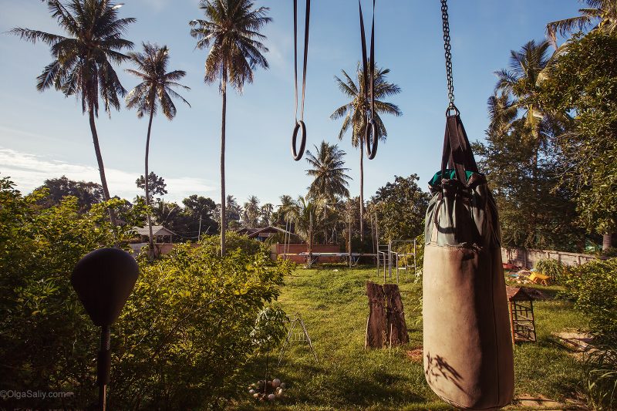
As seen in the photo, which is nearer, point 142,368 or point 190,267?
point 142,368

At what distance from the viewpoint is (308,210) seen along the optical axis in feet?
86.3

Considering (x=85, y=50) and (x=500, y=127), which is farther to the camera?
(x=500, y=127)

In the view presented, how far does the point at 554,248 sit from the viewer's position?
20328 millimetres

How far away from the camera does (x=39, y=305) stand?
2082mm

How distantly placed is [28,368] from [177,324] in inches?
40.4

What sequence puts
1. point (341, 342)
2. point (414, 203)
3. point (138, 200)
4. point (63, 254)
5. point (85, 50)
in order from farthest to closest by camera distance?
1. point (414, 203)
2. point (85, 50)
3. point (341, 342)
4. point (138, 200)
5. point (63, 254)

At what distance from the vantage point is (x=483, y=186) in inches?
85.0

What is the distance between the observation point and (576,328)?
8.58m

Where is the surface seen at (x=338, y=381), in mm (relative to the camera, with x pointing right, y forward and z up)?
(502, 5621, -2974)

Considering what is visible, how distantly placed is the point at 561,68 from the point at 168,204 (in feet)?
20.8

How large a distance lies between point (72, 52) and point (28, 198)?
68.5ft

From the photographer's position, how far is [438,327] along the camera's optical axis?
7.25 ft

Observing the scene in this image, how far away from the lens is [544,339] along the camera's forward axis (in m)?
7.73

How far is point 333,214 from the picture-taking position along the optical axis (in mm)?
32188

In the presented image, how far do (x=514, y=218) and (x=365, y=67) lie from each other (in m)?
23.2

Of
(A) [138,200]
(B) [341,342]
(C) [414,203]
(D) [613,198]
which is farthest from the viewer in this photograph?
(C) [414,203]

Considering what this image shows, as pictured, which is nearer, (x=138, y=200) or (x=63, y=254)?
(x=63, y=254)

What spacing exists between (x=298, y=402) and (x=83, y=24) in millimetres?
22887

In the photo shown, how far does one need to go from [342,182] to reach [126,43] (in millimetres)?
23107

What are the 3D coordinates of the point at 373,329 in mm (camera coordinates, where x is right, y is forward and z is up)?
(1475, 7520, -2810)

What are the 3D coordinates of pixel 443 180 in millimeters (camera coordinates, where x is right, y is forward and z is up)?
(898, 2217, 170)

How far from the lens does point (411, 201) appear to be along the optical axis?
85.4ft
